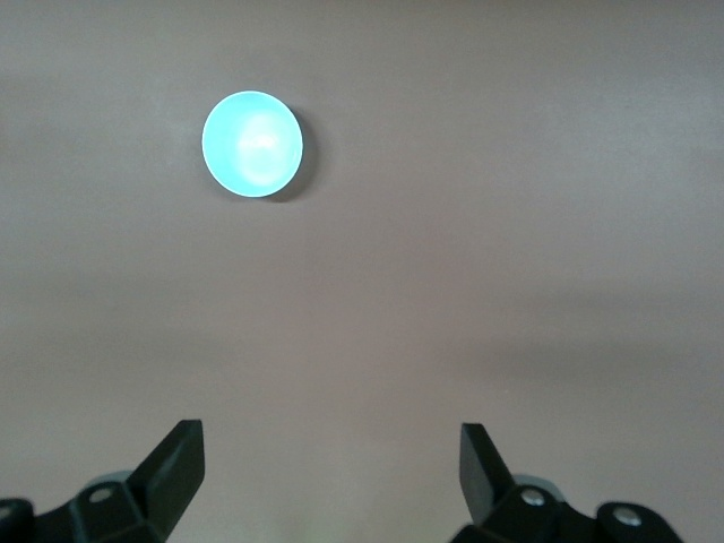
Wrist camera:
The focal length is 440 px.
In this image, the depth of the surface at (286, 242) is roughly 57.4 centimetres.
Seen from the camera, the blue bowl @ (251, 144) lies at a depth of 54.8 centimetres.
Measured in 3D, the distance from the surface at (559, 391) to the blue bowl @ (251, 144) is 51.9 centimetres.
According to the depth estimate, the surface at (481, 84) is 52.4 centimetres from the camera.
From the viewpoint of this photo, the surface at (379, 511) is 63.8 centimetres away.
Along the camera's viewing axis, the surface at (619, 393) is 58.4 centimetres out.
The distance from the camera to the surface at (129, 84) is 54.8 centimetres.
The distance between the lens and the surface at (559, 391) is 58.8 centimetres.
